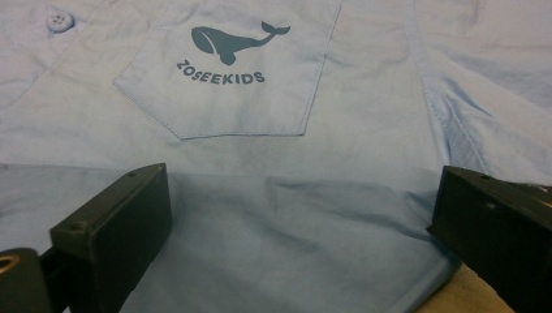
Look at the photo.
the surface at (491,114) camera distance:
10.3 cm
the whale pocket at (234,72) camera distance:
13.0 cm
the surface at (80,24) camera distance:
14.7 cm
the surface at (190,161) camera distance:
9.6 cm
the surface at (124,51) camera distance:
13.8 cm
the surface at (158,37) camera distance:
14.2 cm
